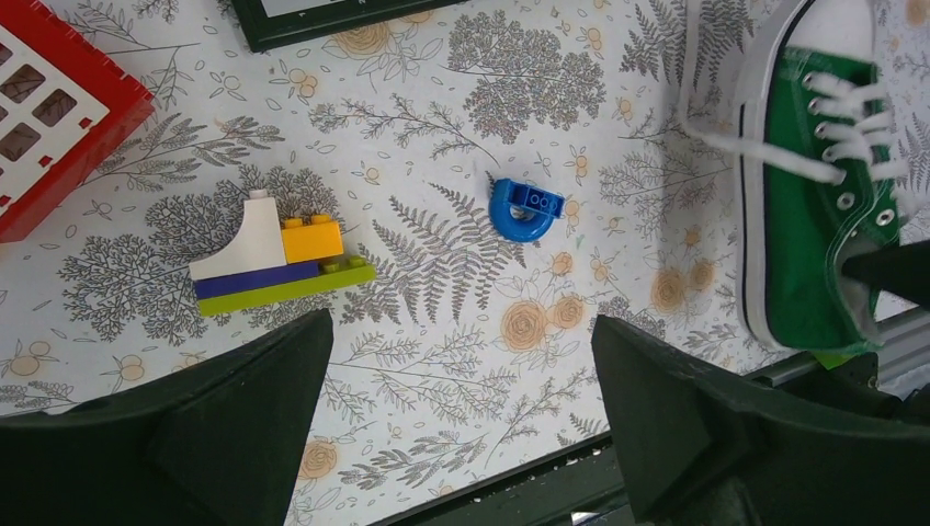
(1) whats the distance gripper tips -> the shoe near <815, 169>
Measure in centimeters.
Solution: 30.0 centimeters
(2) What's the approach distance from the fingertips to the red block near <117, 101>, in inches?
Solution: 4.9 inches
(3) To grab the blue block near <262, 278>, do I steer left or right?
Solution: left
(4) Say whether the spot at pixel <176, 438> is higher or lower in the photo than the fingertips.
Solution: lower
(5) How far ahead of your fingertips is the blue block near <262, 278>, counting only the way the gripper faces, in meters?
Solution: 0.080 meters
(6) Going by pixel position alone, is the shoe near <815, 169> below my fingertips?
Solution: no
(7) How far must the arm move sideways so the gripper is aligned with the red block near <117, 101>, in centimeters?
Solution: left: 16.7 centimeters
